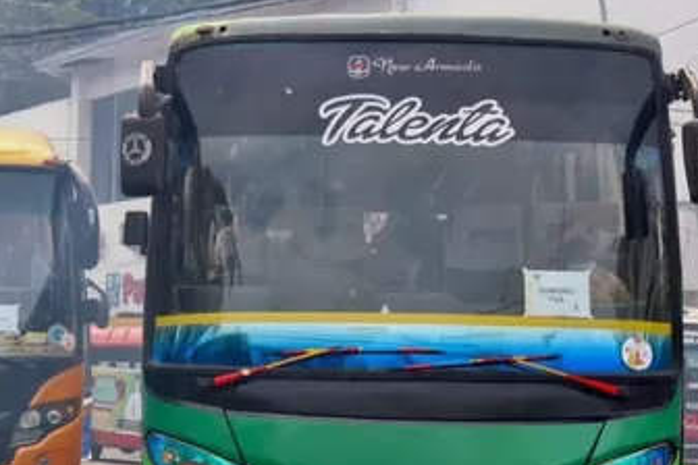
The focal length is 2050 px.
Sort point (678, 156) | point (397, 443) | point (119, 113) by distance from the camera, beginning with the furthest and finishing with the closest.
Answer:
point (119, 113)
point (678, 156)
point (397, 443)

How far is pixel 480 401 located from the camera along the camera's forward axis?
913cm

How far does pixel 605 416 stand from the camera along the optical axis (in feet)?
30.3

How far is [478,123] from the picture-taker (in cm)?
972

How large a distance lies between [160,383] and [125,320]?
26.8 metres

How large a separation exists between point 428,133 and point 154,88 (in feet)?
4.32

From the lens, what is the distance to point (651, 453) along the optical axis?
367 inches

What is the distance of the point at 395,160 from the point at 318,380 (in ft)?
3.83

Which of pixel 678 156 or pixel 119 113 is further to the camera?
pixel 119 113

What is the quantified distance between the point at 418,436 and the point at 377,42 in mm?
1981

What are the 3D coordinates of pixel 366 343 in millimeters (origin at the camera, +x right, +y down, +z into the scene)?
(78, 496, 9177)

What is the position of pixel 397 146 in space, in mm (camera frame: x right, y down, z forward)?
(228, -405, 9643)

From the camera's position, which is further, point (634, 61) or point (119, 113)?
point (119, 113)

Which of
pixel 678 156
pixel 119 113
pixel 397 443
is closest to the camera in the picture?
pixel 397 443

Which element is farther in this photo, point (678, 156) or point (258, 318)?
point (678, 156)

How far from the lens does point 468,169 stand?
9645 millimetres

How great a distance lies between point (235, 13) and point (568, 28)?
4360 centimetres

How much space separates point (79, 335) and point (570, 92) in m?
6.74

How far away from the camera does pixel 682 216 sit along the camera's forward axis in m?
33.4

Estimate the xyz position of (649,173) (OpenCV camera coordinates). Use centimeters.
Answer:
(141, -28, 975)

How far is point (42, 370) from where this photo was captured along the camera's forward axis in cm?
1509

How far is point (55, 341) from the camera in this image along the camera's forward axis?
49.9 ft

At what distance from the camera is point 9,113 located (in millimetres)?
58990
